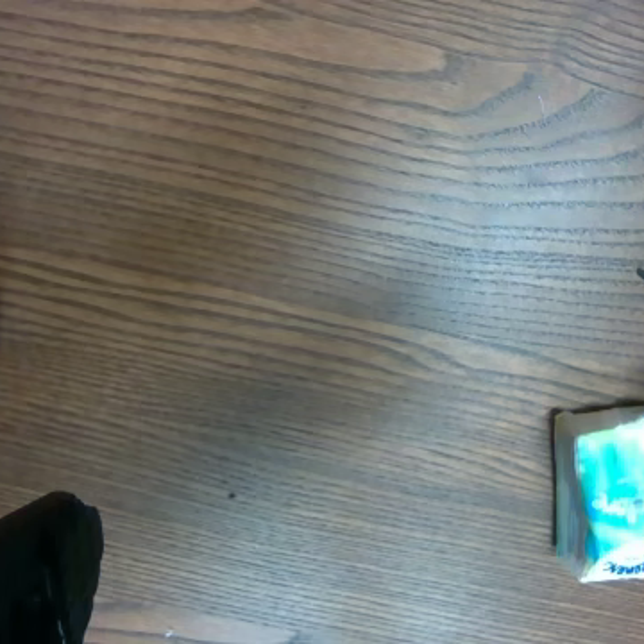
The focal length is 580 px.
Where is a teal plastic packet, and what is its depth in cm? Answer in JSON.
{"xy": [614, 444], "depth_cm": 24.9}
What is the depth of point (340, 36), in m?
0.248
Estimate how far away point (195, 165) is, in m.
0.254
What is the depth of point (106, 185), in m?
0.254
